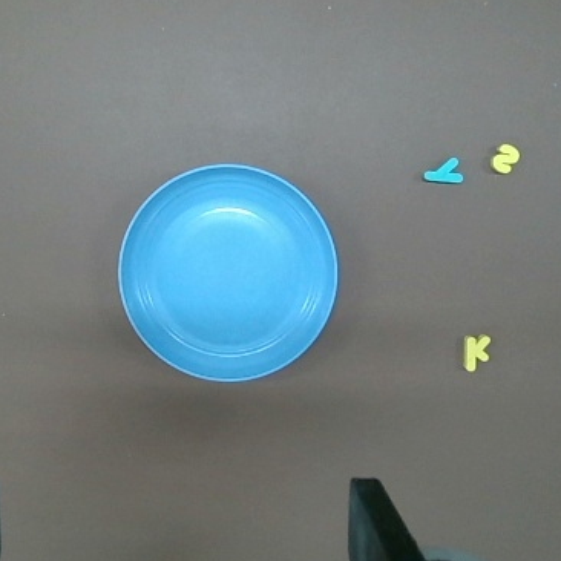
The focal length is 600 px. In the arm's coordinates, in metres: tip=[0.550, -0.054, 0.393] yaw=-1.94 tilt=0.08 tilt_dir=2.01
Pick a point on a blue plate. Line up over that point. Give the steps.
Blue plate: at (227, 253)
Where the gripper would land: (226, 271)
Gap right in the image ≈ 0.001 m
Gap up in the image ≈ 0.017 m
Image right, in the arm's axes = (cos(yaw), sin(yaw)) = (cos(-1.94), sin(-1.94)) = (-0.361, -0.933)
Image up, in the arm's axes = (-sin(yaw), cos(yaw)) = (0.933, -0.361)
Move = gap right × image right + gap up × image up = 0.001 × (-0.361, -0.933) + 0.017 × (0.933, -0.361) = (0.016, -0.007) m
New position = tip + move = (0.550, -0.054) + (0.016, -0.007) = (0.566, -0.061) m
Length of the move = √(0.016² + (-0.007)²) = 0.017 m
Lined up before moving (within 0.02 m)? 0.017 < 0.02, so yes
